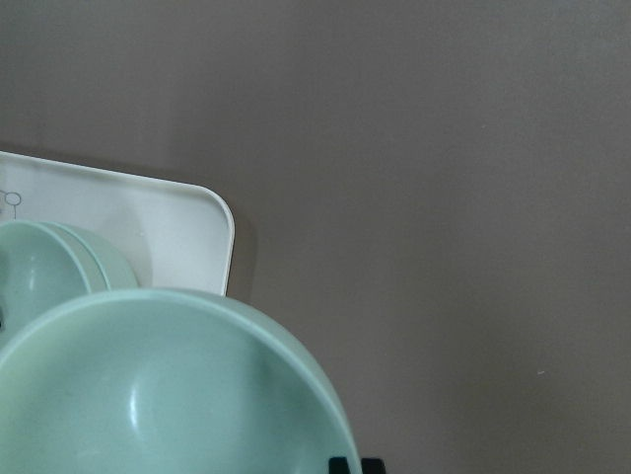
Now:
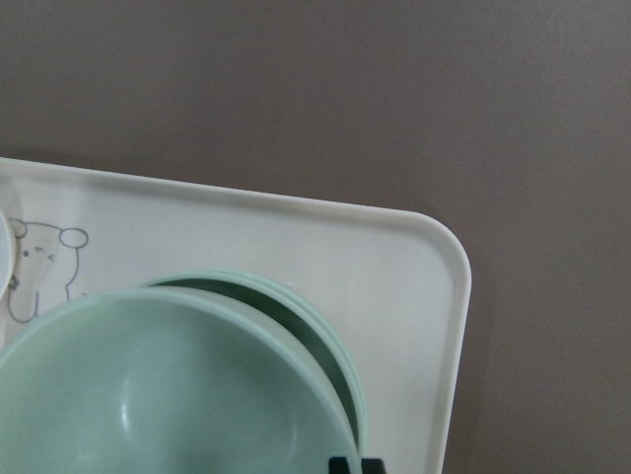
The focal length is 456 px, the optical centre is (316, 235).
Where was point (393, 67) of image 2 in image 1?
[199, 90]
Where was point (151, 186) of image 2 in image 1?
[56, 165]
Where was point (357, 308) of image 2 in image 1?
[174, 249]
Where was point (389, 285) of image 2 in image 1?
[193, 234]
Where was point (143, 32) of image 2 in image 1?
[54, 64]
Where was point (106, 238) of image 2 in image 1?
[31, 199]
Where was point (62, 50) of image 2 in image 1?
[8, 76]
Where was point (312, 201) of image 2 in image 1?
[147, 178]
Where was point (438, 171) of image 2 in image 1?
[224, 160]
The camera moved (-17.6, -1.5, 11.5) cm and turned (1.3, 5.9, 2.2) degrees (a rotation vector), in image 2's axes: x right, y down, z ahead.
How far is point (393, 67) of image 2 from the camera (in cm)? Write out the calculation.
Same point in image 1: (199, 90)
Lens distortion: small
Corrected for the turn = (199, 90) rotated by (-1.3, -5.9, -2.2) degrees = (143, 102)
Parallax in x = 143 - 393 = -250 px
Pixels from centre = 143 - 316 = -173 px
Depth = (focal length × move right - pixels from centre × move ahead) / parallax = (456 × (-17.6) - (-173) × 11.5) / (-250) = (-8025.6 - (-1989.5)) / (-250) = -6036.1 / (-250) = 24.1 cm
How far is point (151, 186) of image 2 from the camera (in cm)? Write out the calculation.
Same point in image 1: (56, 165)
Lens distortion: small
Corrected for the turn = (56, 165) rotated by (-1.3, -5.9, -2.2) degrees = (-12, 183)
Parallax in x = -12 - 151 = -163 px
Pixels from centre = -12 - 316 = -328 px
Depth = (focal length × move right - pixels from centre × move ahead) / parallax = (456 × (-17.6) - (-328) × 11.5) / (-163) = (-8025.6 - (-3772)) / (-163) = -4253.6 / (-163) = 26.1 cm
